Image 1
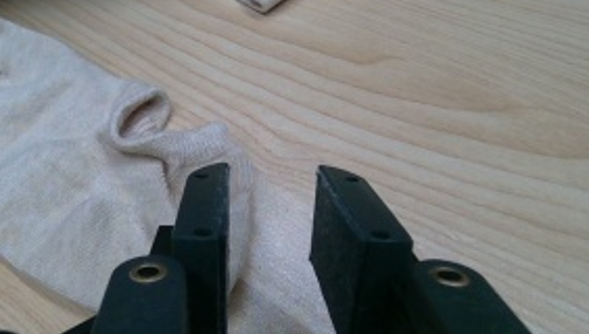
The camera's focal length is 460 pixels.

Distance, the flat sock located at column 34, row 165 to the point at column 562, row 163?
0.180 m.
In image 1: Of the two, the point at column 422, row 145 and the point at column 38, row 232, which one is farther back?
The point at column 422, row 145.
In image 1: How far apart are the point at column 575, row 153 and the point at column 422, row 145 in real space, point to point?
0.050 m.
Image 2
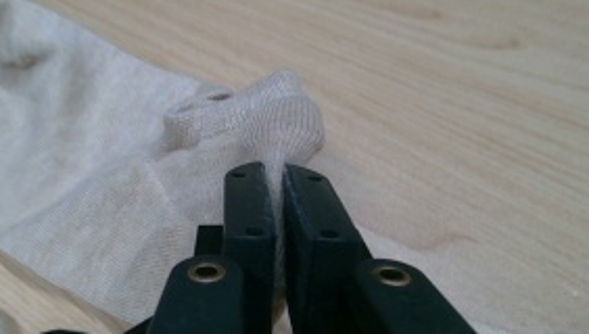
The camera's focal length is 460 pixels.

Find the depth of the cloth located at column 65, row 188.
0.135 m.
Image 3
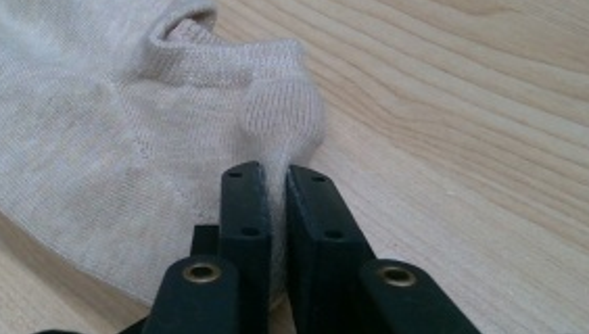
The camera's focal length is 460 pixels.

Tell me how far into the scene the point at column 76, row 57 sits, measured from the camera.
0.123 m.
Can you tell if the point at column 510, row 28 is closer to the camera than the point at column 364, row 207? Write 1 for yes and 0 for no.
0
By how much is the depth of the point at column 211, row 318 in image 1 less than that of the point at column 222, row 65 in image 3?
0.040 m.
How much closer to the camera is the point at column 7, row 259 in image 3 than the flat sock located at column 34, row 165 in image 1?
0.049 m.
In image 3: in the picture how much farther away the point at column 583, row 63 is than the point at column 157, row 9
0.037 m.
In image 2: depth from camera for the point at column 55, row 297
0.109 m.
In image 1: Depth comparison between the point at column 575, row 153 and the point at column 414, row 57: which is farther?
The point at column 414, row 57.
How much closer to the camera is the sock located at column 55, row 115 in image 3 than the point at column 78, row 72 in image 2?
0.060 m.
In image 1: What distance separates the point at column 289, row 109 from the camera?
0.174 m.
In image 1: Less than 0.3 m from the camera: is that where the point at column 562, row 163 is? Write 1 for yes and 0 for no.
1
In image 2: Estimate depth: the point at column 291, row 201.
0.091 m.
